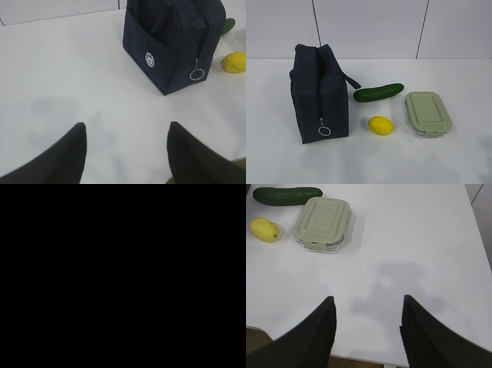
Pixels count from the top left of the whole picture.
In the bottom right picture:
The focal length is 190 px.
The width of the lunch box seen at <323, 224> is 10.9 cm.
